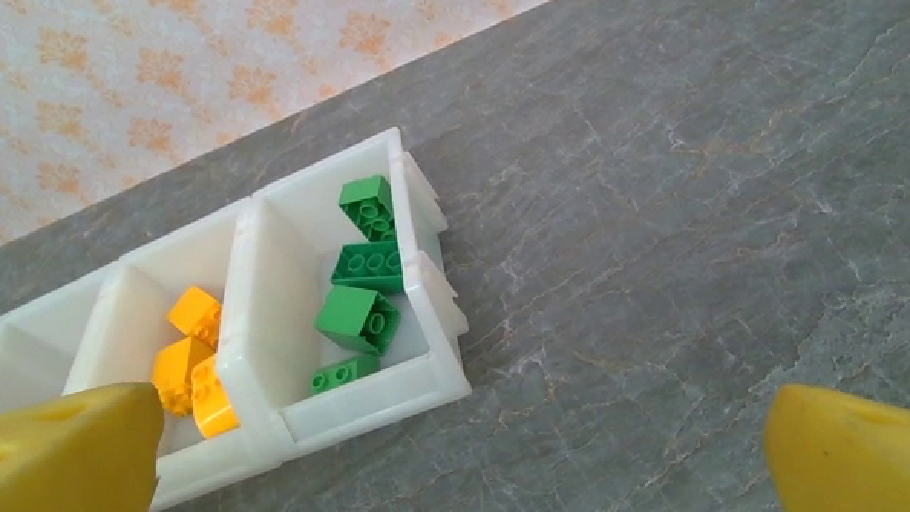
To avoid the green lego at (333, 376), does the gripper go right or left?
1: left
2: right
2
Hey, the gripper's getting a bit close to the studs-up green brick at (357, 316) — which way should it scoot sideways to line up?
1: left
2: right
1
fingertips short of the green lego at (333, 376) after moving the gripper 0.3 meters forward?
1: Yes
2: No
2
